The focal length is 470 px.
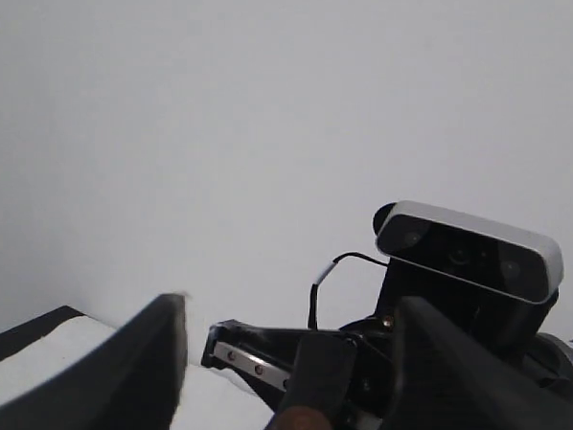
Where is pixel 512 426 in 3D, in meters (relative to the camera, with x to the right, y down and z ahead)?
(0.031, 0.029, 0.068)

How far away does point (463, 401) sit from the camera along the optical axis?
0.083 metres

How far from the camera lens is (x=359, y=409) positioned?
0.197 metres

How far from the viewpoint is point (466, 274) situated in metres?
0.213

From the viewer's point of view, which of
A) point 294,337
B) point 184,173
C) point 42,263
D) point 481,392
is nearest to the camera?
point 481,392

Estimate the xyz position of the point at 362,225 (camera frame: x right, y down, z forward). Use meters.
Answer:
(0.102, 0.014, 0.633)

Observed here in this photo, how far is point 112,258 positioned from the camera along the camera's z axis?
2.508 ft

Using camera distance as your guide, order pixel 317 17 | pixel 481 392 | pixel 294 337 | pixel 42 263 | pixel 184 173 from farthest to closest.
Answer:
pixel 42 263, pixel 184 173, pixel 317 17, pixel 294 337, pixel 481 392

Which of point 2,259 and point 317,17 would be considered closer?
point 317,17

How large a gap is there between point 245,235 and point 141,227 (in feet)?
0.564

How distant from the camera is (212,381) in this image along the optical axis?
31.02 inches

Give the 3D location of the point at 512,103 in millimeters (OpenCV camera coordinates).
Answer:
(256, -127, 542)

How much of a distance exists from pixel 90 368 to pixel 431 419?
0.067 m

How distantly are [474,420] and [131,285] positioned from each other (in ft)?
2.465

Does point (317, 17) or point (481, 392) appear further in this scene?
point (317, 17)

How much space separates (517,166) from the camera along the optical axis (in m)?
0.560

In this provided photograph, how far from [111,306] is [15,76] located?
392 mm

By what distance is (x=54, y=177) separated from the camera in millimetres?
749

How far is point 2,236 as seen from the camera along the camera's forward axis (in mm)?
815

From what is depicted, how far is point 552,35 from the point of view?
0.511 m

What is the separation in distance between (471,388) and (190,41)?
2.034 feet

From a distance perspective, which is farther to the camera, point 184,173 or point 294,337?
point 184,173

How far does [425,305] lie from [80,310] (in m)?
0.827
